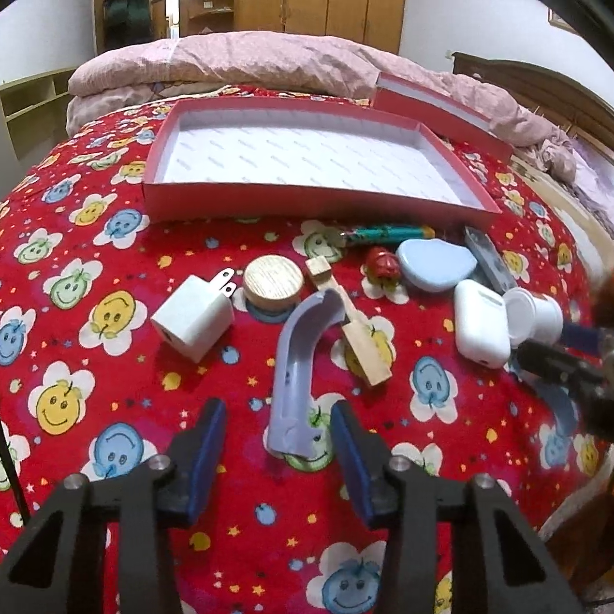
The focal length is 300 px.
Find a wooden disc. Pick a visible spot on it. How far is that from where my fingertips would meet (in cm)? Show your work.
Where the fingertips would meet: at (275, 408), depth: about 13.1 cm
Wooden disc: at (273, 280), depth: about 14.9 cm
Forward = object depth - fingertip depth = 14.9 - 13.1 = 1.8 cm
Right of the fingertips: about -0.1 cm
Down from the fingertips: about -6.0 cm
Distance = sqrt(forward^2 + right^2 + down^2) = sqrt(1.8^2 + (-0.1)^2 + (-6.0)^2) = 6.3 cm
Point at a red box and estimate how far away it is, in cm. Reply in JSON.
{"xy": [399, 96], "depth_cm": 34.3}
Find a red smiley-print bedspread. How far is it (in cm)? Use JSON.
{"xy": [93, 396], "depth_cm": 12.2}
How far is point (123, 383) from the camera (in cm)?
12.7
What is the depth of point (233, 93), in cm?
42.5
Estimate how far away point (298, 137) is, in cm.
24.4
